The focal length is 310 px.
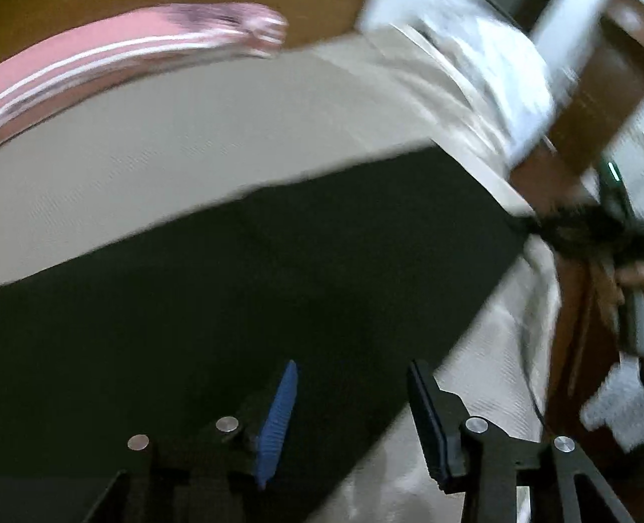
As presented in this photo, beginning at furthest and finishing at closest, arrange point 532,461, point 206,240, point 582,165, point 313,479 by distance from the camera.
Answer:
1. point 582,165
2. point 206,240
3. point 313,479
4. point 532,461

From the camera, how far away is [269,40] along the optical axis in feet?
1.497

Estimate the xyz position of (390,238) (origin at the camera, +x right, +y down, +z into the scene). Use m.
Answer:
(0.059, -0.020, 0.263)

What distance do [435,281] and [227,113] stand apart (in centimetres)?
29.7

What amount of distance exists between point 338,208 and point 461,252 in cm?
12.3

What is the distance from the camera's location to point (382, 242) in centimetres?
25.8

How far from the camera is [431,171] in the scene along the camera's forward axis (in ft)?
1.140

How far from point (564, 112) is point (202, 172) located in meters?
3.703

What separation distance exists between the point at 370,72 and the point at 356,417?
71.0 cm

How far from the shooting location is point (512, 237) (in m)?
0.312

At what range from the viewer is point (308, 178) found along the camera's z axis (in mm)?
285

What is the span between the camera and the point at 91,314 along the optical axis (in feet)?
0.528

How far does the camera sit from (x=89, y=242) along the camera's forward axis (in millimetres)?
189

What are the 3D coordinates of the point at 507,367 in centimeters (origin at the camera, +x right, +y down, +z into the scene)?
(14.5, 8.2, 20.0)

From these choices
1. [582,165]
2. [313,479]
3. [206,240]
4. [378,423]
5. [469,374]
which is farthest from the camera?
[582,165]

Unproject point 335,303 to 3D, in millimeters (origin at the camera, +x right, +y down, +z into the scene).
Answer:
(9, 29, 212)

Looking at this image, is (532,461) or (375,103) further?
(375,103)

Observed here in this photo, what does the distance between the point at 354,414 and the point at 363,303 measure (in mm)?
80

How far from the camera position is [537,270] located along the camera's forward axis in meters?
0.293

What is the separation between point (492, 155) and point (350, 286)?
1.879ft

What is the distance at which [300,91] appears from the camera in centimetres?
41.1

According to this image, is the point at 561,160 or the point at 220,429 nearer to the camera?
the point at 220,429

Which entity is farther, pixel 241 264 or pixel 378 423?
pixel 241 264
